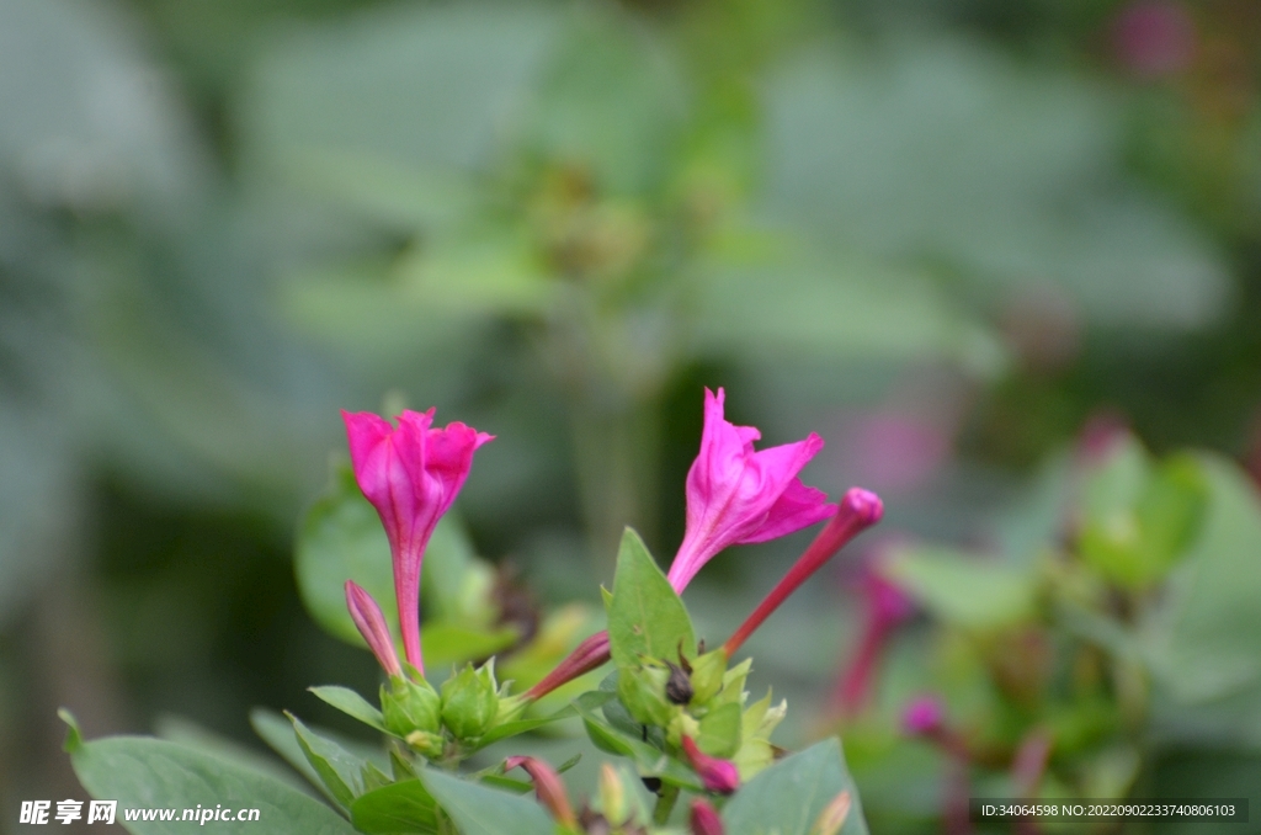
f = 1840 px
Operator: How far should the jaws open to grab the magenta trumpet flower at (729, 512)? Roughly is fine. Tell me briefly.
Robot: Probably around 2 cm.
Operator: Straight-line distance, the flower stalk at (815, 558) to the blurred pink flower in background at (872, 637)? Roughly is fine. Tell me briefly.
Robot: 10 cm or so.
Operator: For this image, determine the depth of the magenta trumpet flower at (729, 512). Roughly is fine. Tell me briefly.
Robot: 26 cm or so.
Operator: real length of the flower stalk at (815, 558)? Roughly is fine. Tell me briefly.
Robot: Probably 3 cm.
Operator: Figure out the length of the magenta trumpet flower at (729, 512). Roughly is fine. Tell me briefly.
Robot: Somewhere around 5 cm.
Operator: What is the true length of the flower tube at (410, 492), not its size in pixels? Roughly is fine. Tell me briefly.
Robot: Around 3 cm, longest side.
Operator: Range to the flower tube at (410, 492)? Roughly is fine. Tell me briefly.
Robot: 26 cm or so.
